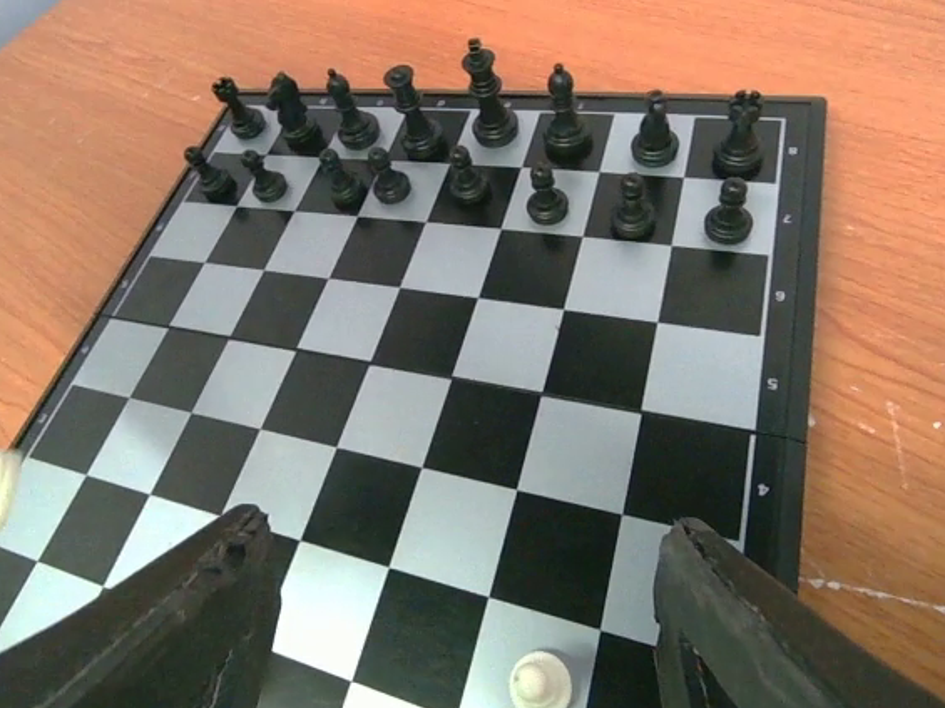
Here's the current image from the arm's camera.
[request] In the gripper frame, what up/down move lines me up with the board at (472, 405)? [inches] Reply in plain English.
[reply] For the arm to point straight at the board at (472, 405), its up/down shift in the end effector's frame is 2.0 inches down.
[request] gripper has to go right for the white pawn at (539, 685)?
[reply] yep
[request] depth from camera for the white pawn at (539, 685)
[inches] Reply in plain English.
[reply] In this image, the depth of the white pawn at (539, 685) is roughly 6.6 inches.
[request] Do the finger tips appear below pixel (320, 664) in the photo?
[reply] Nope.
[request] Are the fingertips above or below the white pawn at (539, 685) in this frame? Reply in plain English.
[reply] In the frame, the fingertips are above the white pawn at (539, 685).
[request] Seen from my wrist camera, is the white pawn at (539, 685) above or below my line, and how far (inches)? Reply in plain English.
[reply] Viewed through the wrist-mounted camera, the white pawn at (539, 685) is displaced vertically from the gripper's boresight by 3.5 inches down.
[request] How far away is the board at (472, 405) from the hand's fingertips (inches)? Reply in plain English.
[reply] The Euclidean distance from the gripper fingertips to the board at (472, 405) is 4.7 inches.
